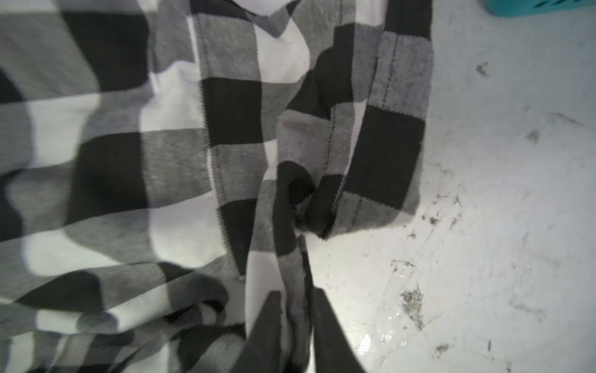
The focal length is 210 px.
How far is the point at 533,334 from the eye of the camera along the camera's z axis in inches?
5.72

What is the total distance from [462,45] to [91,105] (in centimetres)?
27.9

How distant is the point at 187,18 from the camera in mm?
149

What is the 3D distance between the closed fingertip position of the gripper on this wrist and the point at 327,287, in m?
0.085

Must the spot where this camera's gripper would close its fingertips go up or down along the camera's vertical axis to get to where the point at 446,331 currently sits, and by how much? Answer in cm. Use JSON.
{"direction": "down", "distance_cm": 5.3}

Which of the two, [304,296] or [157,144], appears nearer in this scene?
[304,296]

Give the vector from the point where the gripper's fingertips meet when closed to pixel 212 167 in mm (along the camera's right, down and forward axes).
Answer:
(-59, -60, 57)

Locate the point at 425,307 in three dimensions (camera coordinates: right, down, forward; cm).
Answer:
(9.8, 8.8, 15.7)

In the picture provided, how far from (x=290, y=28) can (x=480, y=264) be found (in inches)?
8.56

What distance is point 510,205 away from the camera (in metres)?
0.150

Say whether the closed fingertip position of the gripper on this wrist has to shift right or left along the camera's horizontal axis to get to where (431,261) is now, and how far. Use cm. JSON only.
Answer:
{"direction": "right", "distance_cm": 10.4}

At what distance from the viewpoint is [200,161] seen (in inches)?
6.01

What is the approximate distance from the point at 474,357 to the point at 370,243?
103 mm

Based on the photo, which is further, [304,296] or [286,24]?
[286,24]

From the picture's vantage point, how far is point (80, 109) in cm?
15.1

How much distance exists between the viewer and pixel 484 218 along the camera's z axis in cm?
15.2

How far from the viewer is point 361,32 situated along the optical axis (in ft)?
0.426

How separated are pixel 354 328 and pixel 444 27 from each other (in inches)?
9.05

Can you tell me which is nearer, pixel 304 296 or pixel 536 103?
pixel 304 296

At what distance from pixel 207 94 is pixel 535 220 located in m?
0.248

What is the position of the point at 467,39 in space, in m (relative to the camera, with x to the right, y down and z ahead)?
(0.130, -0.101, 0.158)

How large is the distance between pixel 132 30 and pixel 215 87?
0.241 feet

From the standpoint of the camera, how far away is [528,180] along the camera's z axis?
148 mm

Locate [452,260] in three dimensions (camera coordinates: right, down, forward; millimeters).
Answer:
(117, 54, 155)

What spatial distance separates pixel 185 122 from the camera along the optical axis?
0.153 metres
